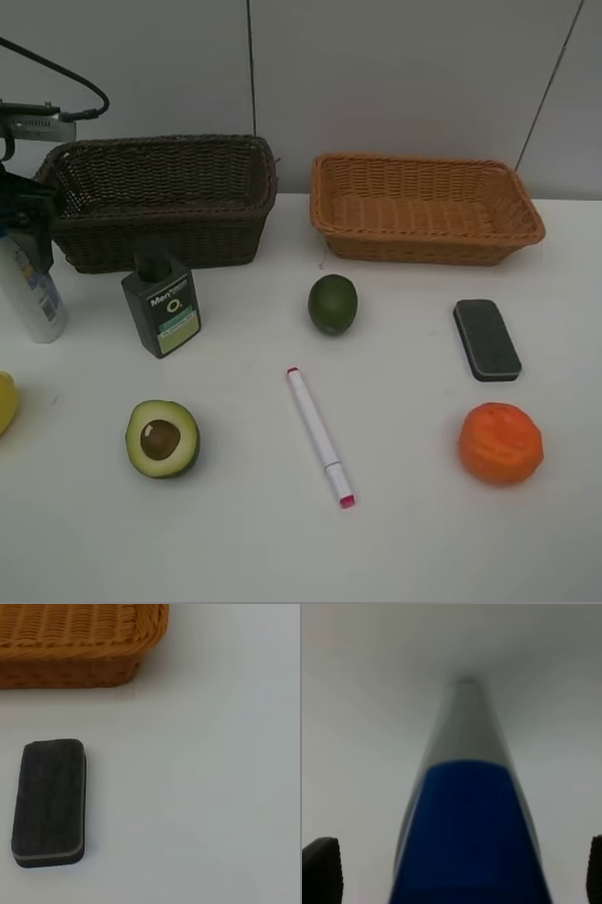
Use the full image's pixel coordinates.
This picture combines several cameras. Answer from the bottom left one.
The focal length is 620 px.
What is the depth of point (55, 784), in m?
0.46
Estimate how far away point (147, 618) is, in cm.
54.6
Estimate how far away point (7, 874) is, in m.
0.43
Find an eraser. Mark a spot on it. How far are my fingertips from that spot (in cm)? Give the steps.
Where the fingertips would meet: at (159, 898), depth ≈ 12.0 cm
Eraser: at (49, 801), depth ≈ 45.0 cm
Forward = object depth - fingertip depth = 45.0 - 12.0 = 33.0 cm
Right of the fingertips ≈ -7.3 cm
Down from the fingertips ≈ 1.2 cm
Total distance = sqrt(forward^2 + right^2 + down^2) = sqrt(33.0^2 + (-7.3)^2 + 1.2^2) = 33.8 cm
